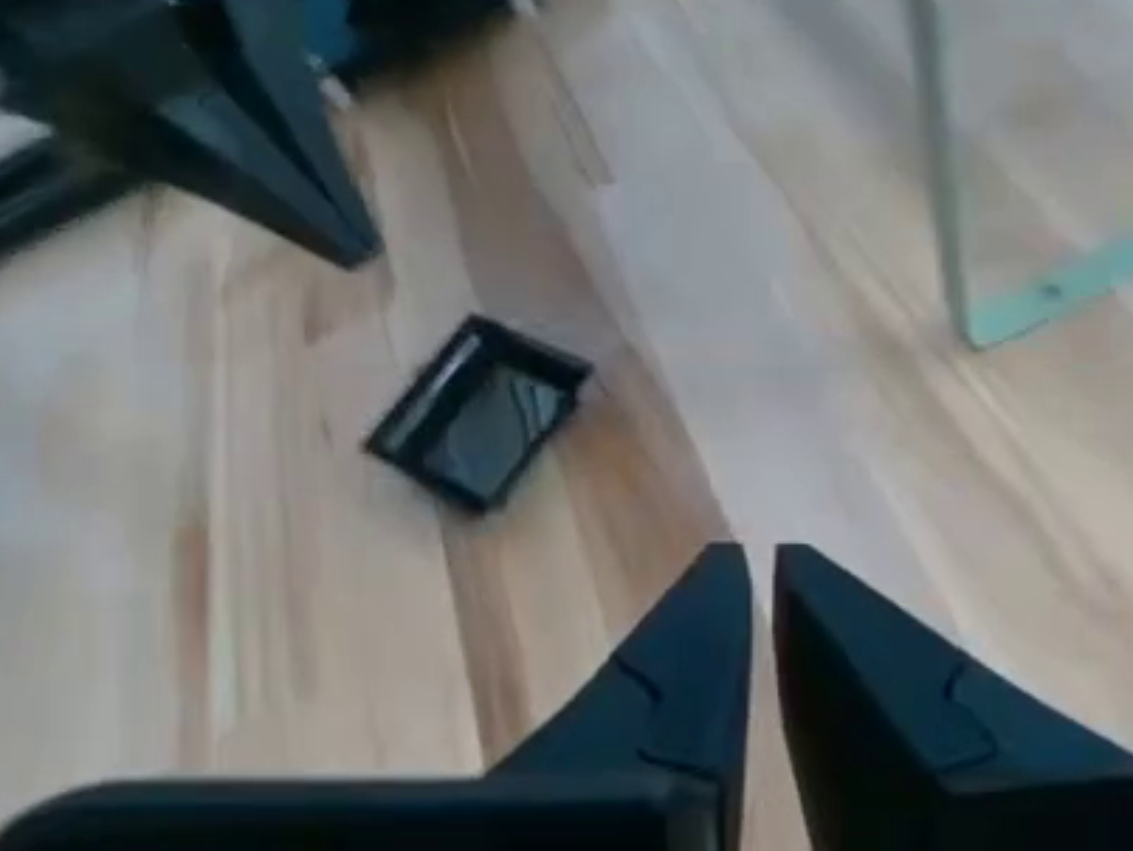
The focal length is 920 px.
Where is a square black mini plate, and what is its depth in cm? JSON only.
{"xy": [469, 424], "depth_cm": 31.6}
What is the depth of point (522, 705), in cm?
25.7
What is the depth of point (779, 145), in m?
0.353
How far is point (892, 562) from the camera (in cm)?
24.7
